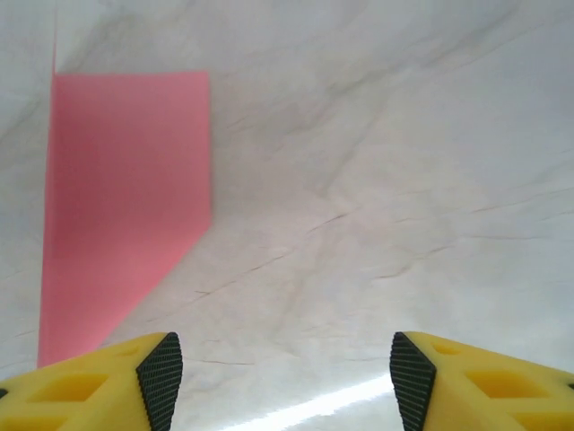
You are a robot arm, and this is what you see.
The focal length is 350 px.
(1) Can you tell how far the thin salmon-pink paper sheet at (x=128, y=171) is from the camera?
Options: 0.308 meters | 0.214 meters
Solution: 0.214 meters
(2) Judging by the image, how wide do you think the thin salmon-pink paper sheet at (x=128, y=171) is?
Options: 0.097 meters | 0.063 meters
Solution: 0.097 meters
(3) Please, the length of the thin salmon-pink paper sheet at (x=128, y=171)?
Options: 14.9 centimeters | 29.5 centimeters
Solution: 14.9 centimeters
